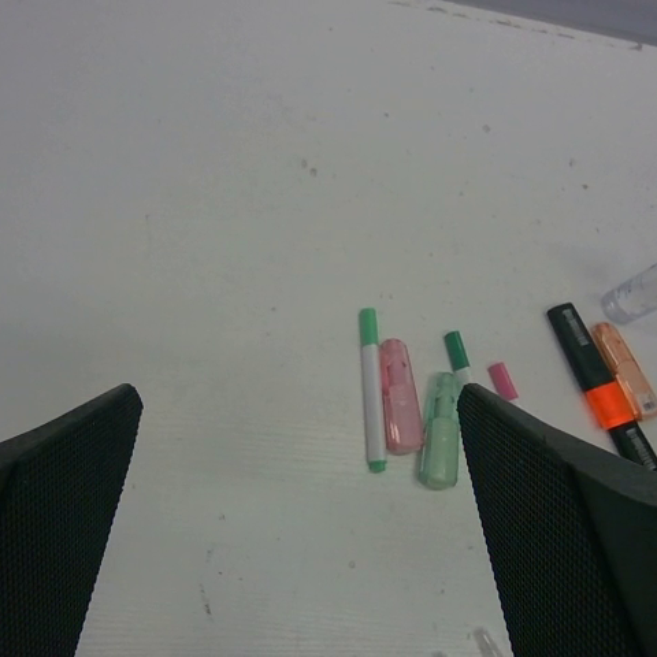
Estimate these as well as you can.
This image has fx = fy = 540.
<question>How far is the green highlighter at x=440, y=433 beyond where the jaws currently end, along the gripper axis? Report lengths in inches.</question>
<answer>about 4.8 inches</answer>
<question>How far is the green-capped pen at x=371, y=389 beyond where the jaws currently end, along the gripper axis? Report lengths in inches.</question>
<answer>about 6.0 inches</answer>
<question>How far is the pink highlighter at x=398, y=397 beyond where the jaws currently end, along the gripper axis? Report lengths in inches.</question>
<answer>about 5.7 inches</answer>
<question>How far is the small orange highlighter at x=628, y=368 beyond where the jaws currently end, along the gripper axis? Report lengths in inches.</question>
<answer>about 7.2 inches</answer>
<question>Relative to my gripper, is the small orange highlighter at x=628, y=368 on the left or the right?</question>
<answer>right</answer>
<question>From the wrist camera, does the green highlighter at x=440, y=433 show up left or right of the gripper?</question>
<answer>right</answer>
